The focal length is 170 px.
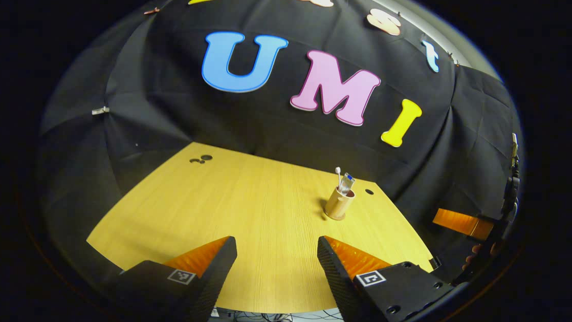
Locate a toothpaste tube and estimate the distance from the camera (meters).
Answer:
(347,183), 0.523 meters

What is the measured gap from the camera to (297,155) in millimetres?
781

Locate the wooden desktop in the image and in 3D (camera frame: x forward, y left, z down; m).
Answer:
(239, 220), at (0.440, 0.137, 0.200)

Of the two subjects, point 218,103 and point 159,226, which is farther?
point 218,103

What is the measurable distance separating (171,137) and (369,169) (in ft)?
3.471

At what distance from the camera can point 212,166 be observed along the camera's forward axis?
656 millimetres

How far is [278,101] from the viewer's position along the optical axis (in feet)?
2.017

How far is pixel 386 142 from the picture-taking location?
717 millimetres

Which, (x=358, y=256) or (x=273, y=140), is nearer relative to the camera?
(x=358, y=256)

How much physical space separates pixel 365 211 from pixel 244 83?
79.0cm

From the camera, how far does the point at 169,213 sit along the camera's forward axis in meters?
0.368

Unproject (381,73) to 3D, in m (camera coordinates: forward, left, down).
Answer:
(0.535, -0.423, -0.439)

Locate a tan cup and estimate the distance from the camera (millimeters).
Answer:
(338, 203), 533 millimeters

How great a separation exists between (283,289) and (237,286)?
10.7cm

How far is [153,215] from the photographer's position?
334mm

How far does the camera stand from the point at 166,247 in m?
0.270

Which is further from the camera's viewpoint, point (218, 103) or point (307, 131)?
point (307, 131)

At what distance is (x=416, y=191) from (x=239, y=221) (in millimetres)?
1053

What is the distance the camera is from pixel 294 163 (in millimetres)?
818

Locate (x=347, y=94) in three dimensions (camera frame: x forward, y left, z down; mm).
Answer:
(595, -256, -314)
